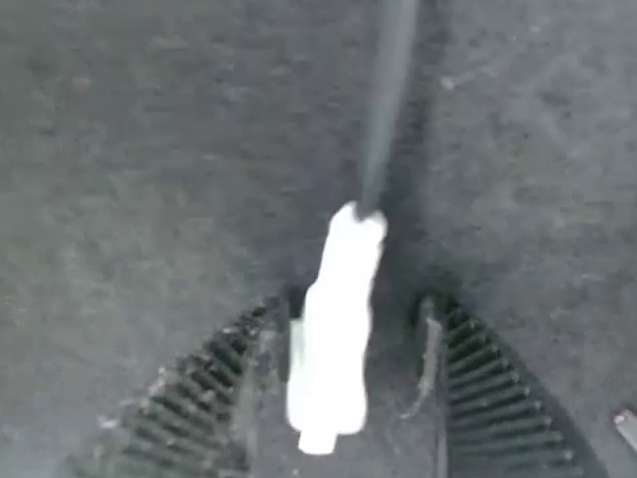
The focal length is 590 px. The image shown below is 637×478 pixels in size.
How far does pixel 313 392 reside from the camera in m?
0.117

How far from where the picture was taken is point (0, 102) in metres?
0.102

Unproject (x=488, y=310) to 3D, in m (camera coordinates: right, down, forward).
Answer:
(0.033, 0.014, 0.113)

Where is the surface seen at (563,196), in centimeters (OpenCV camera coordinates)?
(4.1, -0.7, 9.8)

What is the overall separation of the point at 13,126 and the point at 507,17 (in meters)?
0.082

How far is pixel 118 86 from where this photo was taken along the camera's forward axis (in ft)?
0.323

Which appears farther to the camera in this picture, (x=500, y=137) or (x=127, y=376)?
(x=127, y=376)

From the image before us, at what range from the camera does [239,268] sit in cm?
11.5

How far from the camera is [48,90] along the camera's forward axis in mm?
100

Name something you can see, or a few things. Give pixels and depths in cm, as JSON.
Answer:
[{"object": "small white two-prong plug", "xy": [333, 358], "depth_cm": 11.3}]

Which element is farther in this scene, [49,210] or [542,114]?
[49,210]

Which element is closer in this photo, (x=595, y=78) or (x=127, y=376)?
(x=595, y=78)

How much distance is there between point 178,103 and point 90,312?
0.169 feet

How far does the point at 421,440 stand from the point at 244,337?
53mm

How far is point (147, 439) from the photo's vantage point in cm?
9.0

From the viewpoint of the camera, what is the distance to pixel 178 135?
0.102m

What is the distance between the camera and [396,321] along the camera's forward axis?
116mm

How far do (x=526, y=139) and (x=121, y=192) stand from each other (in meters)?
0.070
